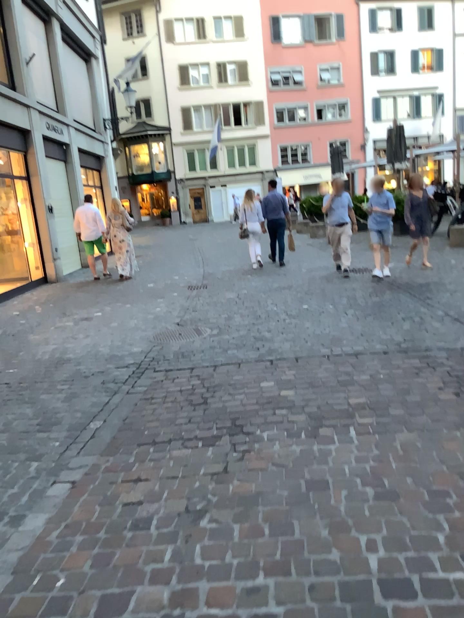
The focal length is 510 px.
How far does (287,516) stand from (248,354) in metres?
2.40

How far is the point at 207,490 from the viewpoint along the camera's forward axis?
7.89ft

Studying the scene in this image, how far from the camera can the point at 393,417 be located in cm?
293

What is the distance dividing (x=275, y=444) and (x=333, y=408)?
0.57 m

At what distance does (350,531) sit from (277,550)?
30 cm

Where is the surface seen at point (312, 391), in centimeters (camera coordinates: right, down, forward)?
(55, 60, 348)

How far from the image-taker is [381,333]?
15.2 feet

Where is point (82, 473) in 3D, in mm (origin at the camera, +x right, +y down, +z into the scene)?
(-799, 920, 2758)

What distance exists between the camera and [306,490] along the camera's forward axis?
230 centimetres

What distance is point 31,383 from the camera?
14.1ft

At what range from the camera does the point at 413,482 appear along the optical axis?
228cm

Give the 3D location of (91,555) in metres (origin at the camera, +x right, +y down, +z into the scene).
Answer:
(-0.56, 1.02, 2.06)

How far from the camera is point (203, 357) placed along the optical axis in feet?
15.0

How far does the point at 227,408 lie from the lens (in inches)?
133

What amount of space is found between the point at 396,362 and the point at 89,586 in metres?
2.73

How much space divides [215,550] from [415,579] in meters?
0.73

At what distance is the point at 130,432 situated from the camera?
3.20 metres

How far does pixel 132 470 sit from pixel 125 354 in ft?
7.54
